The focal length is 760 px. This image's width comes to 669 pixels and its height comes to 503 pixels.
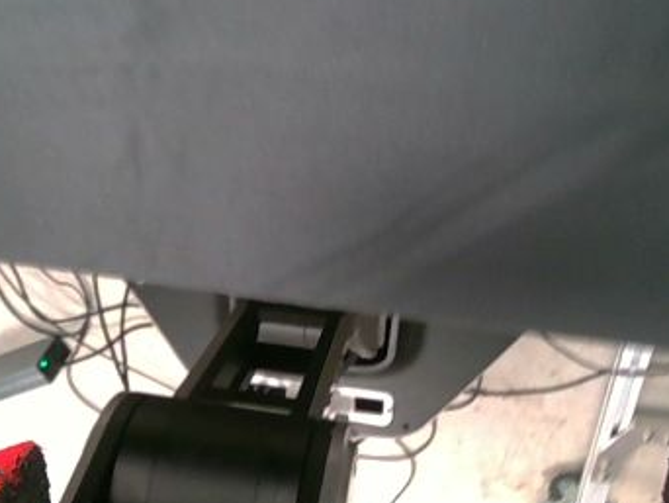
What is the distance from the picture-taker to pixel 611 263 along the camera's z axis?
0.195 metres

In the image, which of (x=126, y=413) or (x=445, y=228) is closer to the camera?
(x=445, y=228)

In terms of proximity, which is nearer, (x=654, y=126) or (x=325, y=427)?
(x=654, y=126)

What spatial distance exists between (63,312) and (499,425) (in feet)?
2.734

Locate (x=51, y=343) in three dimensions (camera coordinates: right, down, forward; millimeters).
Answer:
(-544, 177, 1415)

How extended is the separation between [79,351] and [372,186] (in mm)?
1351

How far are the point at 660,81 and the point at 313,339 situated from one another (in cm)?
64.9

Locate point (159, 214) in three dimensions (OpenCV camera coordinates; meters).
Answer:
(-0.048, -0.010, 0.206)

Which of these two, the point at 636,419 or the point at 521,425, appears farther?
the point at 521,425

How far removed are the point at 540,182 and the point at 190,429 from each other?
1.247ft

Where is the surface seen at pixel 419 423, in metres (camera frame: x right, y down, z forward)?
(0.111, 0.227, 0.990)

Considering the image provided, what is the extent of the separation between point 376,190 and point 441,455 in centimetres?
133.5

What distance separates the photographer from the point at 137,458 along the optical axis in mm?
493

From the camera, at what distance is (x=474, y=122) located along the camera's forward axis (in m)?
0.180

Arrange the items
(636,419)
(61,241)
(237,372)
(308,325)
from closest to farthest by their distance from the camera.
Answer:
(61,241) → (237,372) → (308,325) → (636,419)

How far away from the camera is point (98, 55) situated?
184 millimetres

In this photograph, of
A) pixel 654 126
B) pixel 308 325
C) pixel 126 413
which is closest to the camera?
pixel 654 126

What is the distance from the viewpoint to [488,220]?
193 mm

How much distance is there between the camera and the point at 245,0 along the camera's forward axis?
17.3 centimetres

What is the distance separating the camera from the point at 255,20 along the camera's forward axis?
6.87 inches

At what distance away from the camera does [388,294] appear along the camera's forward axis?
0.209 m

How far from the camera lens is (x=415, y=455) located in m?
1.458

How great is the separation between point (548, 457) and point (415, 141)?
134.5 centimetres
